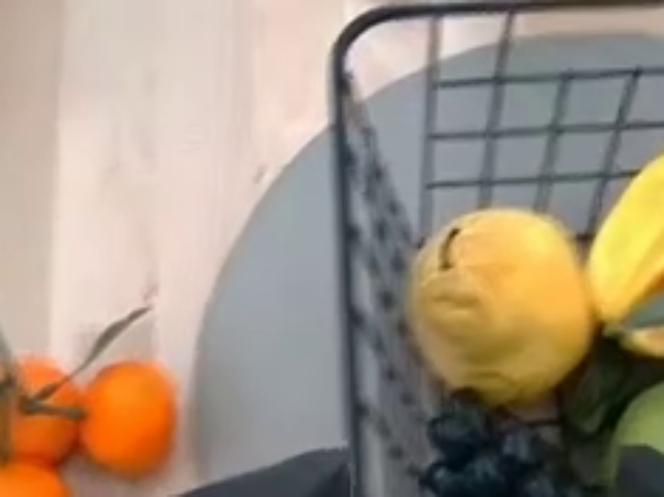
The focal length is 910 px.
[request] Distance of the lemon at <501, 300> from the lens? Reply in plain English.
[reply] The depth at the lemon at <501, 300> is 0.313 m.
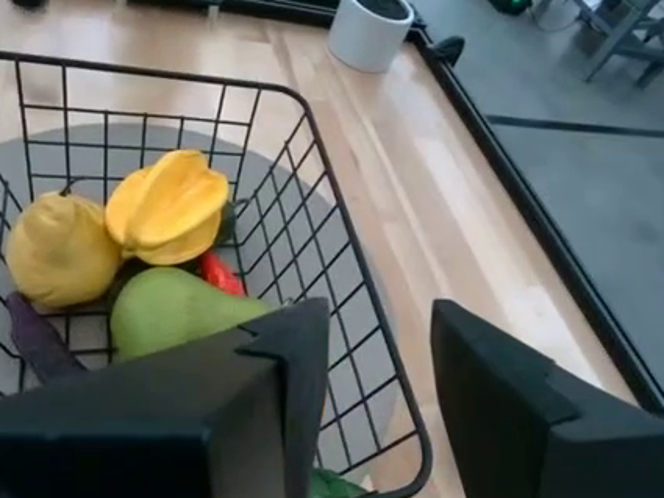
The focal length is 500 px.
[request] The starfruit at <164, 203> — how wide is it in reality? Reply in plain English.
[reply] The starfruit at <164, 203> is roughly 0.086 m across.
